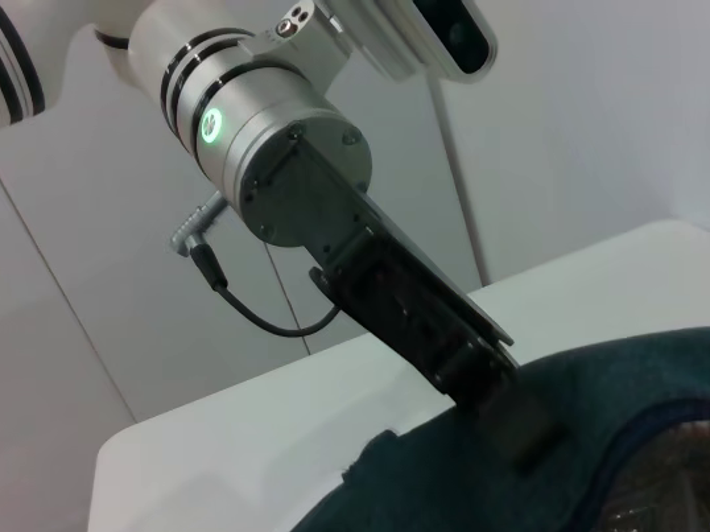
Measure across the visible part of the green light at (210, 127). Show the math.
Physical span ≈ 1.4 cm
Edge pixels: (209, 143), (213, 109)
Apparent span = √((213 − 209)² + (143 − 109)²) = 34 px
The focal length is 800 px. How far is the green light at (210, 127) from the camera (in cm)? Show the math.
Distance = focal length × physical span / apparent span = 800 × 1.4 / 34 = 32.9 cm
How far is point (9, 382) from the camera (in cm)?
140.9
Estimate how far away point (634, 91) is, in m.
0.68
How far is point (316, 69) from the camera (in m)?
0.35
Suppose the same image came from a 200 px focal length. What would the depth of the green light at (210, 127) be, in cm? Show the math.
Distance = focal length × physical span / apparent span = 200 × 1.4 / 34 = 8.2 cm
